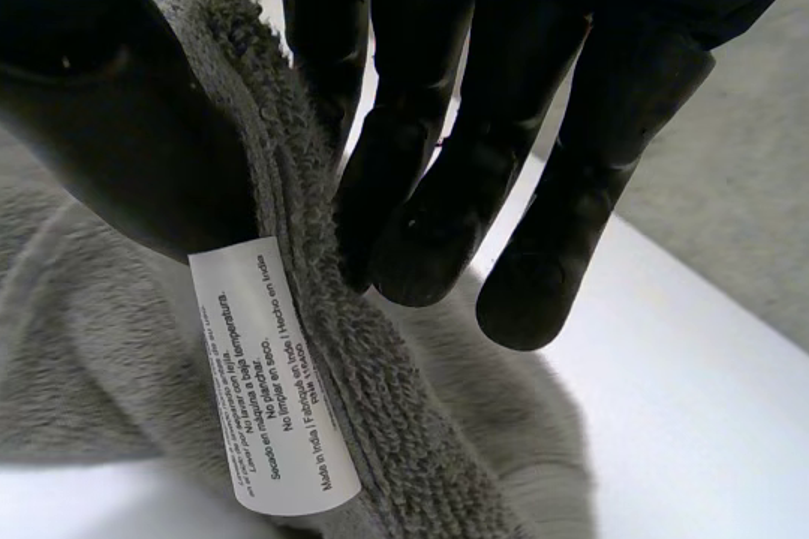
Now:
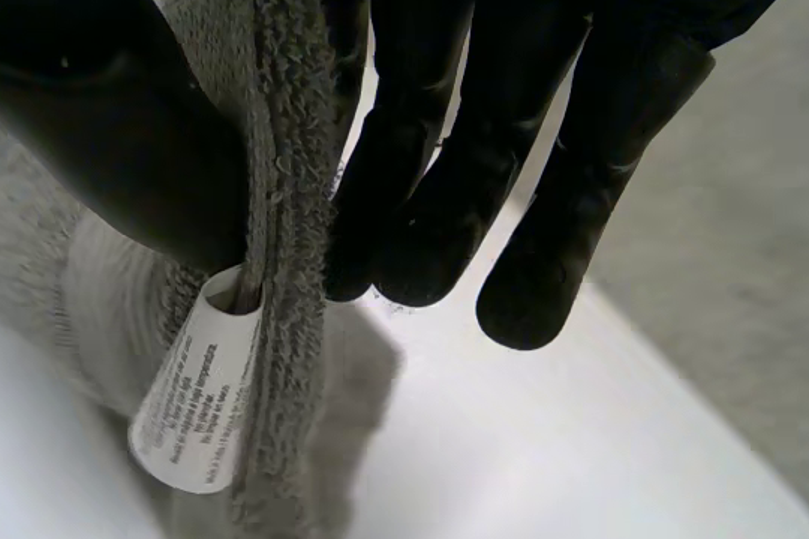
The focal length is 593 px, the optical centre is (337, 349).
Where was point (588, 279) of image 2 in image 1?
[660, 246]
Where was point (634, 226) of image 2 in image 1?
[708, 180]
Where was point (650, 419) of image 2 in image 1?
[780, 389]
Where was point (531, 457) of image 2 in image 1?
[683, 445]
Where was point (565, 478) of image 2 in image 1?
[727, 466]
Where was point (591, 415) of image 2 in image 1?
[722, 390]
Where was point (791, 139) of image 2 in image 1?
out of view
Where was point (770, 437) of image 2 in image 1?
out of view
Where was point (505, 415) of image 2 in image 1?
[639, 399]
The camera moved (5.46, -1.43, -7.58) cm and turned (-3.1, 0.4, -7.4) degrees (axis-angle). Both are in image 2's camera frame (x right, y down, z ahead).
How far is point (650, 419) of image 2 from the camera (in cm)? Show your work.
Same point in image 1: (780, 389)
Lens distortion: small
Without the rotation = (780, 389) rotated by (3.1, -0.4, 7.4) degrees = (765, 413)
Parallax in x = 765 − 650 = 115 px
Pixels from centre = 765 − 337 = 428 px
Depth = (focal length × move right − pixels from centre × move ahead) ÷ parallax = (593 × 5.46 − 428 × (-7.58)) ÷ 115 = (3237.78 − (-3244.24)) ÷ 115 = 6482.02 ÷ 115 = 56.4 cm
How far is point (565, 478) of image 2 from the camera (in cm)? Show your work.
Same point in image 1: (727, 466)
Lens distortion: small
Without the rotation = (727, 466) rotated by (3.1, -0.4, 7.4) degrees = (701, 481)
Parallax in x = 701 − 565 = 136 px
Pixels from centre = 701 − 337 = 364 px
Depth = (focal length × move right − pixels from centre × move ahead) ÷ parallax = (593 × 5.46 − 364 × (-7.58)) ÷ 136 = (3237.78 − (-2759.12)) ÷ 136 = 5996.9 ÷ 136 = 44.1 cm
